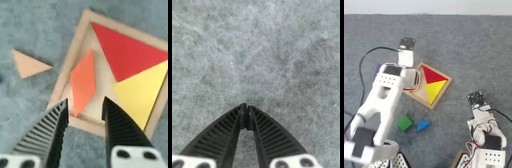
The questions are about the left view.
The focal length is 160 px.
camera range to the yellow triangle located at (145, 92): 18 cm
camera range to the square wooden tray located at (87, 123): 18 cm
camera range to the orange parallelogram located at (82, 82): 17 cm
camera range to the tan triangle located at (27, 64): 17 cm
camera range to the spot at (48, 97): 18 cm
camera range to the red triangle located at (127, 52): 17 cm
